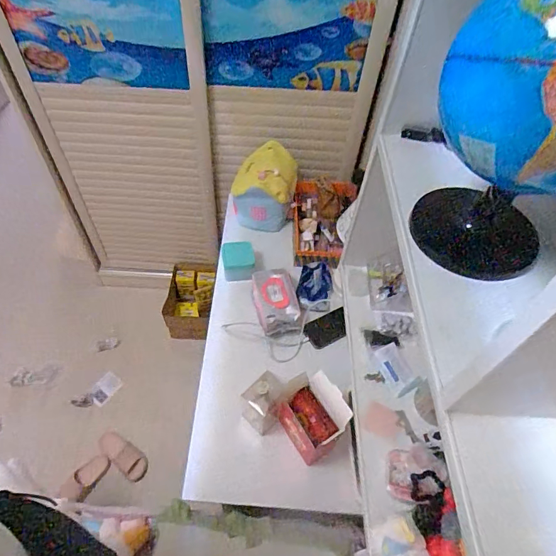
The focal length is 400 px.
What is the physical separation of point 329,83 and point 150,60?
0.64 metres

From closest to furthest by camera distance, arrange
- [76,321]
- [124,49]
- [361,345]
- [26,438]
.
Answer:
[361,345], [124,49], [26,438], [76,321]

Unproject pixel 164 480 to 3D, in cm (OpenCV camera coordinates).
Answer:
(-51.4, 91.9, 177.9)

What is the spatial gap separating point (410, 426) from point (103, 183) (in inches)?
67.51

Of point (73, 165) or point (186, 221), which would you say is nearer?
point (73, 165)

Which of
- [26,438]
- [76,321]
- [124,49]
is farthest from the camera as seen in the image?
[76,321]

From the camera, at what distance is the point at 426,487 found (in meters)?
0.62

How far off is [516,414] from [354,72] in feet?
4.55

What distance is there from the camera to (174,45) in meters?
1.33

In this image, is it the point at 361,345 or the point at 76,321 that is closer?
the point at 361,345

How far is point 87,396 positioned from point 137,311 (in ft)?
1.82

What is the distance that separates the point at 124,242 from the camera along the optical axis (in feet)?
7.34

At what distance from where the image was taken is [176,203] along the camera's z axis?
194.9cm

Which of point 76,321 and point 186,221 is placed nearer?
point 186,221

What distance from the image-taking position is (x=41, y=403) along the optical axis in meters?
2.00

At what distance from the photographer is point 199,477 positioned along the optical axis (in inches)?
37.49

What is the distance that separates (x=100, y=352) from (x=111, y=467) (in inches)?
25.87

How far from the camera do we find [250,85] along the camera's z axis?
1475 mm

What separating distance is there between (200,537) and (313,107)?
1.46 meters

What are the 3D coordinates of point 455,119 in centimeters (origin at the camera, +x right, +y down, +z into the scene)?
(16.5, -14.9, 38.8)

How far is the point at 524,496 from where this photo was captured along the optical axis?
0.37 metres

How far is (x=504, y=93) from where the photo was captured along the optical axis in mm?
332

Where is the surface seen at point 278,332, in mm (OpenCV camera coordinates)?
(-1, 161, 1190)
